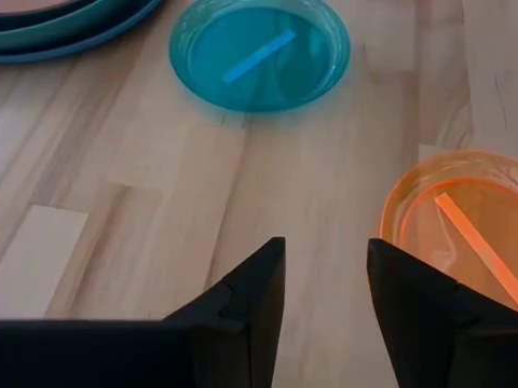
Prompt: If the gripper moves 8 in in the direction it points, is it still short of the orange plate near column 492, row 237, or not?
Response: nope

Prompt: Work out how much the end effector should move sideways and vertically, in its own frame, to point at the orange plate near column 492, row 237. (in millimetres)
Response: 127 mm right, then 56 mm down

